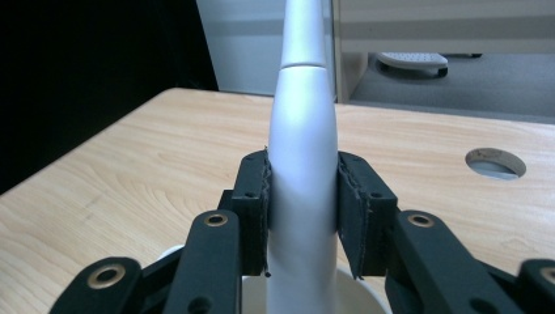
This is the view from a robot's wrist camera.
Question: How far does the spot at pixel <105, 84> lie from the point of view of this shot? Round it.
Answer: In this image, the depth of the spot at pixel <105, 84> is roughly 105 cm.

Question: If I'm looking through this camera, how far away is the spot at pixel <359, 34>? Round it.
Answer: From the viewpoint of this photo, the spot at pixel <359, 34> is 126 cm away.

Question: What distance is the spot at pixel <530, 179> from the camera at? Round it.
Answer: The estimated depth of the spot at pixel <530, 179> from the camera is 26 cm.

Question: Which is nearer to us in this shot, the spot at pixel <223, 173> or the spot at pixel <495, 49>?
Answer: Between the spot at pixel <223, 173> and the spot at pixel <495, 49>, the lens is nearest to the spot at pixel <223, 173>.

